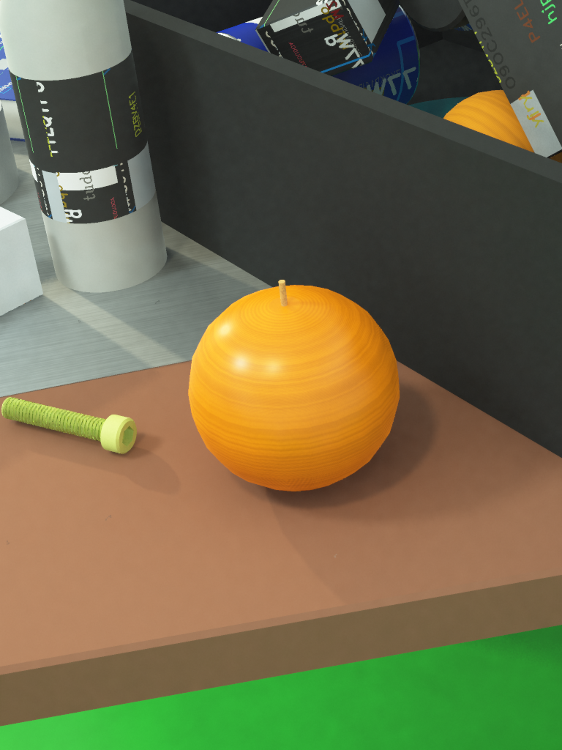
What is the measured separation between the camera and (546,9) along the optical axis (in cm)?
53.6

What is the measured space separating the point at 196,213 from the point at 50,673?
30.0 centimetres

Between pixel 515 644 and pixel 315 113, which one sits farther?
pixel 515 644

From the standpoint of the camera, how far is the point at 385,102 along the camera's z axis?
52.0cm

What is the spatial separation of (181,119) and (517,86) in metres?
0.175

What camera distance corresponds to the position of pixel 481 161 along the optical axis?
1.559ft

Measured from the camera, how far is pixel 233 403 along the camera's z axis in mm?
469

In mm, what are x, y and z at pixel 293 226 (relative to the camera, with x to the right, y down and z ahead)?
(6, -70, 604)

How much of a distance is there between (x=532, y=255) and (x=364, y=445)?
3.72 inches

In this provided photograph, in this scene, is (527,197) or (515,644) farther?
(515,644)

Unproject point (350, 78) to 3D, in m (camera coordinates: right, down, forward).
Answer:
(0.038, -0.160, 0.688)

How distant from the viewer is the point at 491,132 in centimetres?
58.2

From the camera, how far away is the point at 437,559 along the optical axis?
0.470 m

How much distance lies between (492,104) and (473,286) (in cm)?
12.1

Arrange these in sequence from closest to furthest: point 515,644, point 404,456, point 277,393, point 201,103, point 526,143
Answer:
point 277,393 < point 404,456 < point 526,143 < point 201,103 < point 515,644

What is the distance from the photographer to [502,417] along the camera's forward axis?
0.532 metres

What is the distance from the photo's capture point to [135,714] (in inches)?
54.43
